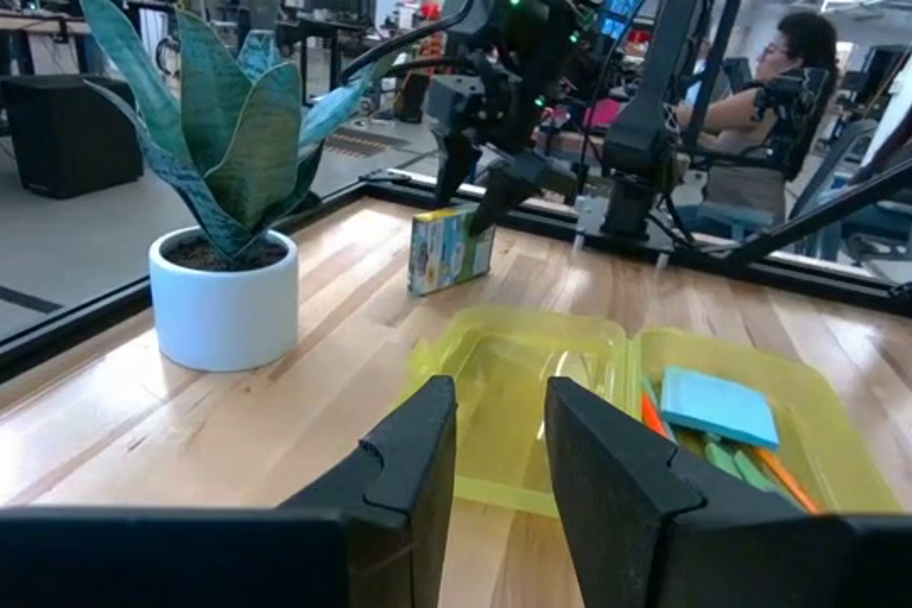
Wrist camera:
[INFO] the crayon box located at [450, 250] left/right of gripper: left
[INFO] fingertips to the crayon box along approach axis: 40.8 cm
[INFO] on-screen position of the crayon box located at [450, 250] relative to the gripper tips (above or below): above
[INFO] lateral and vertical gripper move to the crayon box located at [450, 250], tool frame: left: 2.1 cm, down: 6.9 cm
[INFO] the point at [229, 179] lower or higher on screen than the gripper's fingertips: higher
